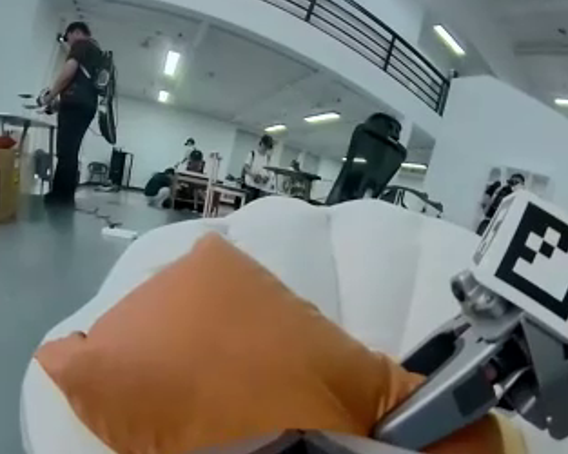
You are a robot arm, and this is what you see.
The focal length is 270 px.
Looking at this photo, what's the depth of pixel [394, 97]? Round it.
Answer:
Around 453 cm.
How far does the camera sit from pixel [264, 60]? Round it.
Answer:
Depth: 393 cm.
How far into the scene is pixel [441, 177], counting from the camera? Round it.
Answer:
Roughly 435 cm from the viewpoint.
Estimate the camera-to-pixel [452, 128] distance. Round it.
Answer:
Around 438 cm.
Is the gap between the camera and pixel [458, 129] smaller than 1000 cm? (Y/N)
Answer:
Y.
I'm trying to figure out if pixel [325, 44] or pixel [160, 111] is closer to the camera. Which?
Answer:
Pixel [325, 44], I think.
